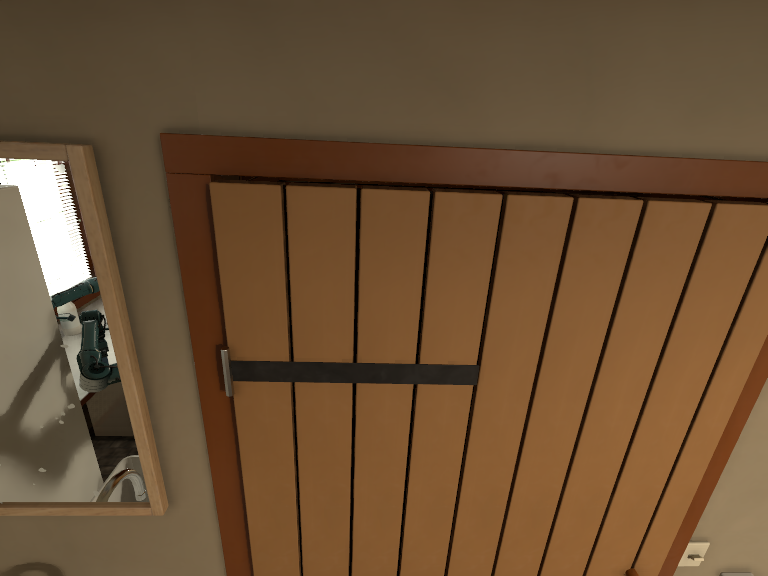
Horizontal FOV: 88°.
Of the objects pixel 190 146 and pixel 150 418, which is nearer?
pixel 190 146

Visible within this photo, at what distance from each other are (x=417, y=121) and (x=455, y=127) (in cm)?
5.5

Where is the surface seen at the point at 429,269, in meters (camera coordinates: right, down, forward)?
(0.070, -0.028, 0.609)

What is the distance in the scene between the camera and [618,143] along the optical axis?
587mm

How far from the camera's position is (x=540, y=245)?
1.973 ft

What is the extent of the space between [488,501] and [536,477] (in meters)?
0.107

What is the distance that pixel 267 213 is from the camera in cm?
56.8

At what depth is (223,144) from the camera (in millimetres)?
554

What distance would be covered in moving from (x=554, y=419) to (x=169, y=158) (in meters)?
0.761

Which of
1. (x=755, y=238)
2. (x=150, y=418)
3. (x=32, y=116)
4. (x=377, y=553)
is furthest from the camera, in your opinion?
(x=377, y=553)

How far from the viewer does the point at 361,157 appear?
0.568 meters

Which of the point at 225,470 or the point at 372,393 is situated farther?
the point at 225,470

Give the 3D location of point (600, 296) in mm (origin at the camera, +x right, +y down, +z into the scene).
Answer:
(346, 14, 637)

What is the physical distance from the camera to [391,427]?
71.9cm

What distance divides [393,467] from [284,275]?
0.424m

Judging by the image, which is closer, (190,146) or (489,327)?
(190,146)

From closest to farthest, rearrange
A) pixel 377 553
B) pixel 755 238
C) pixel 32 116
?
pixel 32 116, pixel 755 238, pixel 377 553

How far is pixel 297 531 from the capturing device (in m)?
0.810

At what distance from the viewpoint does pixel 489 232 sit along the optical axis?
0.591 metres

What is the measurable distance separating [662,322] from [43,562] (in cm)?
133.5

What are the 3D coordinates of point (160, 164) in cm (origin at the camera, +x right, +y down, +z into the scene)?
(-32.2, -17.8, 57.4)

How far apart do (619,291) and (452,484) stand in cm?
47.0

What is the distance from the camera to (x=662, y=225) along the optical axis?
0.597 m
